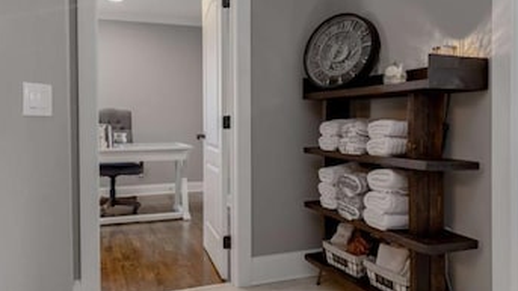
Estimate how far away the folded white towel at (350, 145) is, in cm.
232.2
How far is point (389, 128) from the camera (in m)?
2.07
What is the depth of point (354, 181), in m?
2.34
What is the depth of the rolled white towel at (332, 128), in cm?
252.3
